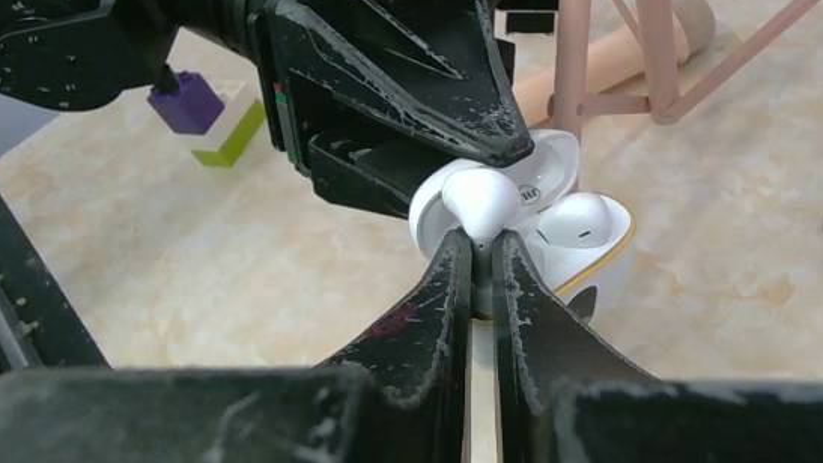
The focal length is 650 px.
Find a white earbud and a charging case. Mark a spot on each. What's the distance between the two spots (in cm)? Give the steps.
White earbud: at (572, 226), depth ≈ 16.2 cm
Charging case: at (581, 272), depth ≈ 15.5 cm
Gap in the image plane ≈ 1.0 cm
Depth gap = 16.2 - 15.5 = 0.7 cm
Total distance = √(gap in the image plane² + depth gap²) = √(1.0² + 0.7²) = 1.2 cm
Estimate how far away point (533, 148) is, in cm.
16.0
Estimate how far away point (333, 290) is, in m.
0.425
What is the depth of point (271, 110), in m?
0.210
